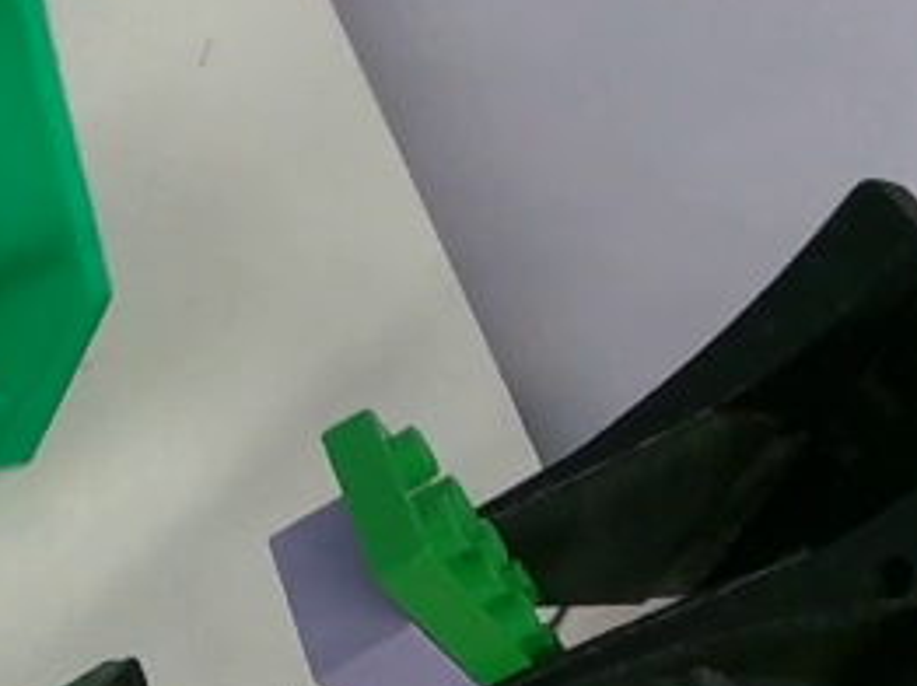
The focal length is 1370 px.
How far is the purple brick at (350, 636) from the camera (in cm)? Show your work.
Physical span: about 1.6 cm
Opposite edges: (313, 664), (392, 606)
Span in pixels = sqrt((392 - 313)^2 + (664 - 606)^2) = 98 px
Depth = focal length * physical span / span in pixels = 1370 * 1.6 / 98 = 22.4 cm
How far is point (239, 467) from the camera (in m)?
0.552
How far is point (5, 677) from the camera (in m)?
0.435
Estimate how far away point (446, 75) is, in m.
0.715
